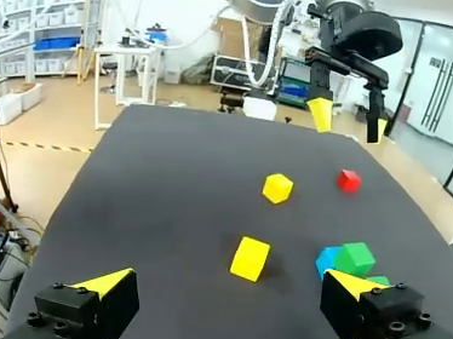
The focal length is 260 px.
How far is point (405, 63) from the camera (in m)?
3.507
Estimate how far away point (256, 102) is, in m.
2.497
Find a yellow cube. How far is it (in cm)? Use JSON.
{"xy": [250, 258], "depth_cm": 24.6}
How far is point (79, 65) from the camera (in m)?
3.149
